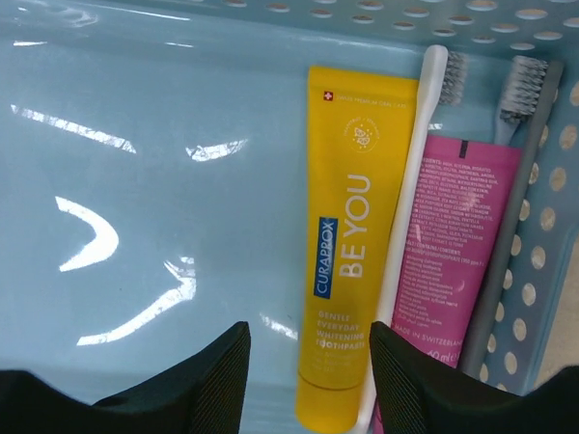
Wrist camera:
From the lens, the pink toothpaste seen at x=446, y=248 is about 16.6 cm away.
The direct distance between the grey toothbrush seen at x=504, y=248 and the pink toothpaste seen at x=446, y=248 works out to 2.3 cm.
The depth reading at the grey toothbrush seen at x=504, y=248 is 16.2 cm.
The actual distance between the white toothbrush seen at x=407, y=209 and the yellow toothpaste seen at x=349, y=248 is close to 2.9 cm.
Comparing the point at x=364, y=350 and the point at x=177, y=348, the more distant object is the point at x=177, y=348.
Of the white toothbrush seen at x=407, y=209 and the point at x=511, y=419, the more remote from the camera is the white toothbrush seen at x=407, y=209.
